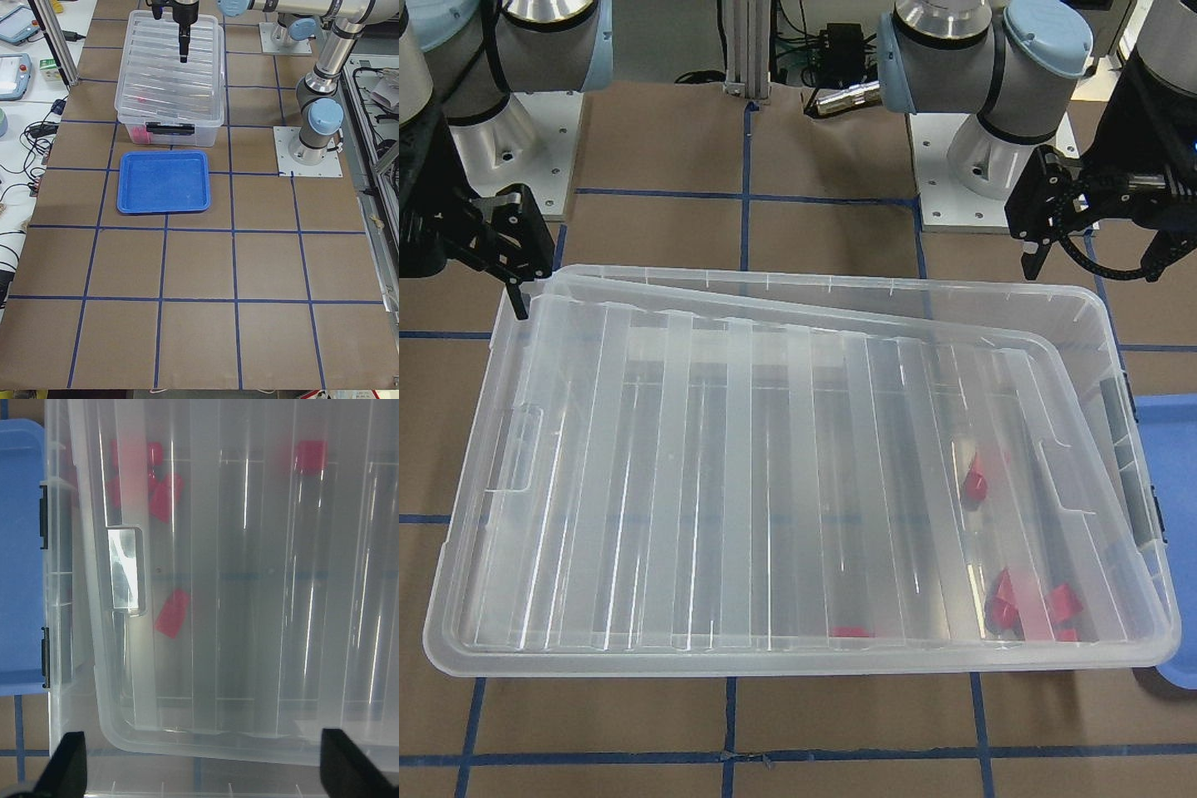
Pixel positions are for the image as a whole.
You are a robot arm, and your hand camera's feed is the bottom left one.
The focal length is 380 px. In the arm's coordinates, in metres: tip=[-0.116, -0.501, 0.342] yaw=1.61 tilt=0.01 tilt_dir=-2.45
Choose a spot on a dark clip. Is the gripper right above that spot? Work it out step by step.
Dark clip: pixel (44, 524)
Going straight down, the gripper lands at: (182, 619)
Gap right in the picture ≈ -0.118 m
Gap up in the picture ≈ 0.106 m
Picture right, in the arm's axes = (cos(yaw), sin(yaw)) = (cos(1.61), sin(1.61)) = (-0.039, 0.999)
Picture up, in the arm's axes = (-sin(yaw), cos(yaw)) = (-0.999, -0.039)
Move = gap right · picture right + gap up · picture up = -0.118 · (-0.039, 0.999) + 0.106 · (-0.999, -0.039) = (-0.101, -0.122) m
New position = tip + move = (-0.116, -0.501) + (-0.101, -0.122) = (-0.217, -0.623) m
Length of the move = √((-0.101)² + (-0.122)²) = 0.158 m
Lined up (within 0.02 m)? 0.158 ≥ 0.02, so no
